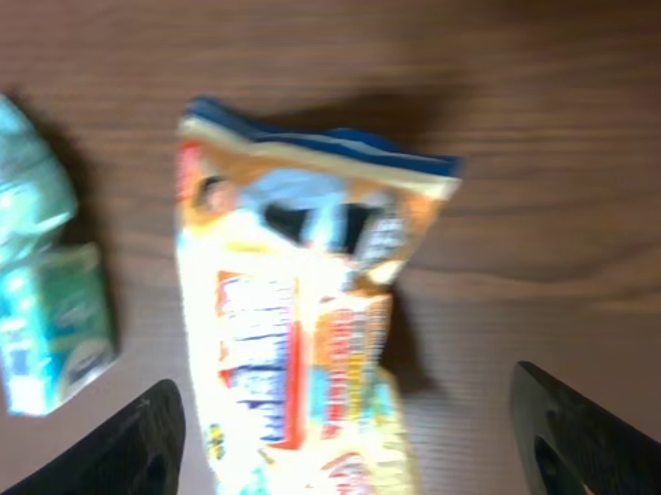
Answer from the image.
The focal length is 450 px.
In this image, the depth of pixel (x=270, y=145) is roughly 18.8 centimeters.
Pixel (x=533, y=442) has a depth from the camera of 8.6 centimeters.
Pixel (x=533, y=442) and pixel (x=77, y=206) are 24.9 centimeters apart.
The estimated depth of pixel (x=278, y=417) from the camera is 19.5 centimeters.
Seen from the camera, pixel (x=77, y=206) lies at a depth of 24.7 centimeters.
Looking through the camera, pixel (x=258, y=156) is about 18.5 centimeters away.
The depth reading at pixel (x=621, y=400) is 23.8 centimeters.
